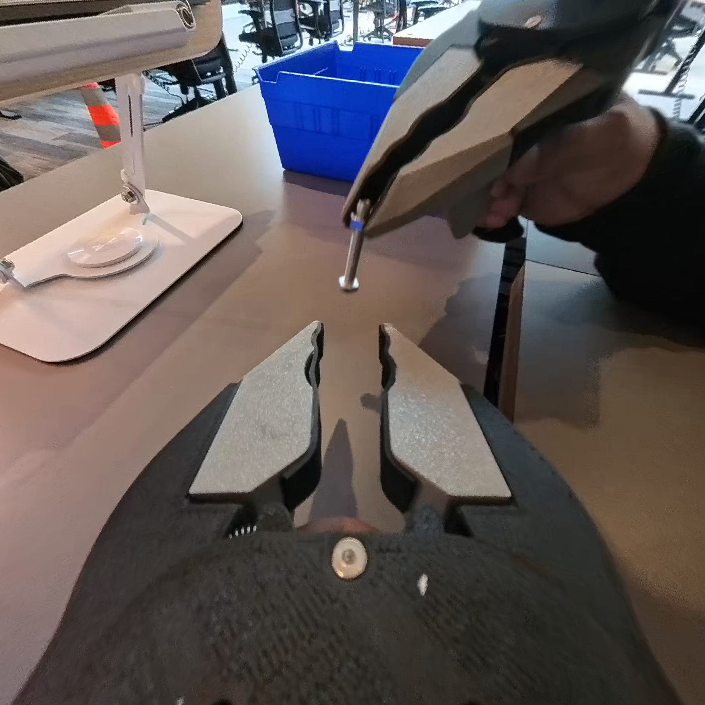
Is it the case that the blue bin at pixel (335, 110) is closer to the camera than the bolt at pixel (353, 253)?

No

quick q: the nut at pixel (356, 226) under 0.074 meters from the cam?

No

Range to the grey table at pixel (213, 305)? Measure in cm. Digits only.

24.9

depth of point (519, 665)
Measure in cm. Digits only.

3.9

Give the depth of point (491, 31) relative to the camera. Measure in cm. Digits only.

13.6

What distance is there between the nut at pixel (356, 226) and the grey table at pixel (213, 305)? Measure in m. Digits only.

0.169

